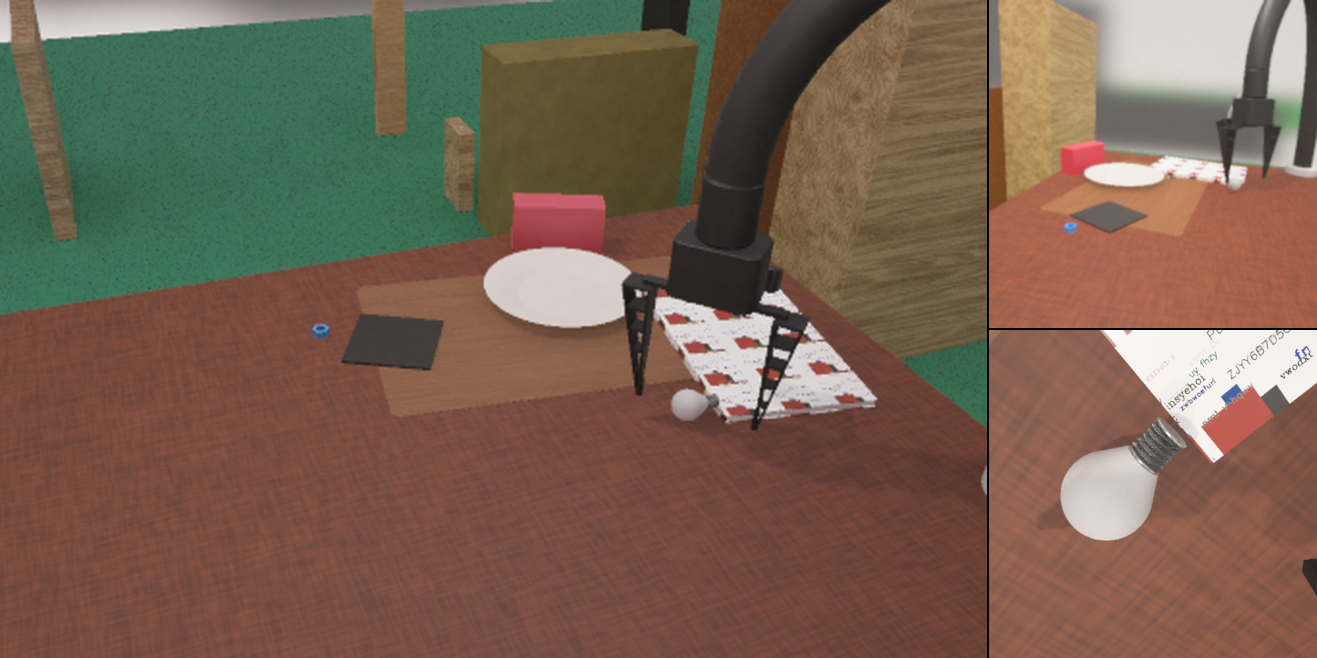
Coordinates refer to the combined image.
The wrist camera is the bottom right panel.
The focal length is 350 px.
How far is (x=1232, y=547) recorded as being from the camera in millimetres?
151

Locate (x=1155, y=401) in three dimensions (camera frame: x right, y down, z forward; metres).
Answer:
(0.001, -0.034, 0.129)

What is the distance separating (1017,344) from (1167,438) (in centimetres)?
6.1

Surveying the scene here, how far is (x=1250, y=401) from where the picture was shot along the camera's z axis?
0.118 metres

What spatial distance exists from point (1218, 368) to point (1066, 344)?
0.173ft

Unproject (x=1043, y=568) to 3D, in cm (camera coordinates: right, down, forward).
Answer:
(-4.7, 3.2, 15.9)

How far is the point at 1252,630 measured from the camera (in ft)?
0.554

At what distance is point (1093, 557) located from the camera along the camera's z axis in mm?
156

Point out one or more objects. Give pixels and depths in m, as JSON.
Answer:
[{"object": "bulb", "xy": [1118, 484], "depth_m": 0.112}]

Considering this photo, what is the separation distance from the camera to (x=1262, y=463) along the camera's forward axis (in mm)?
136

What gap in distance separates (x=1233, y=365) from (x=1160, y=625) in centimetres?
12.1

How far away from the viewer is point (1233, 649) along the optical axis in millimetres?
174

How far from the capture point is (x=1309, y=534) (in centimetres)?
14.8

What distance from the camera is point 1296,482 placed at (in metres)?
0.139
